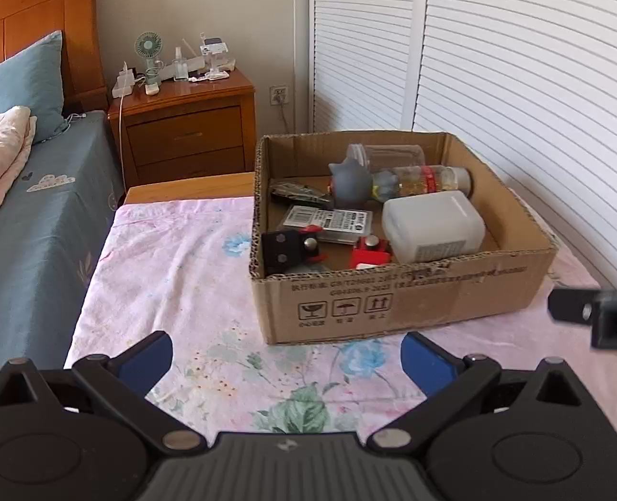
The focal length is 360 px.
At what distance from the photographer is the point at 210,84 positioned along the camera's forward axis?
3.478ft

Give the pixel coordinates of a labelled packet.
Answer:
(329, 221)

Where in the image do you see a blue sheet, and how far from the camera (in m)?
(17, 235), 0.506 m

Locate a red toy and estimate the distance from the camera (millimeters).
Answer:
(370, 255), 264 millimeters

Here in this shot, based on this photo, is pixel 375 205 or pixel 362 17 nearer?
pixel 375 205

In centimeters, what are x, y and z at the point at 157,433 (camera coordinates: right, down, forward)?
(-2.9, 3.6, 5.9)

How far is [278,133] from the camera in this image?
1.59 meters

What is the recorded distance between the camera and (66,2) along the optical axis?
77.7cm

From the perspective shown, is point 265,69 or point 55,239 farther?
point 265,69

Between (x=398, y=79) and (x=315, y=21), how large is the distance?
64.1 centimetres

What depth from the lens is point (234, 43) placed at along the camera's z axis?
49.46 inches

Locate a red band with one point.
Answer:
(428, 179)

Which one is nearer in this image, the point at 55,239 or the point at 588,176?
the point at 588,176

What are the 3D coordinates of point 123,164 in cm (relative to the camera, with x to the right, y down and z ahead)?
(-59.5, -28.1, 102.5)

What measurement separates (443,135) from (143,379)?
0.45 metres

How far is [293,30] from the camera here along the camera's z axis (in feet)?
4.27

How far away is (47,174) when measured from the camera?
26.69 inches

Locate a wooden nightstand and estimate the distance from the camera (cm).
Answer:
[189,120], 102.7 cm

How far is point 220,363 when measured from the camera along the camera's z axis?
25.8cm

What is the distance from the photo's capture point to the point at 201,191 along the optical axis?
446mm

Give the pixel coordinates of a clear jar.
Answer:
(392, 154)

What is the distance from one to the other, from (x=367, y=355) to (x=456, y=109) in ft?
1.99

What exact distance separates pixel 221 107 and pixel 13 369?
110.3 centimetres
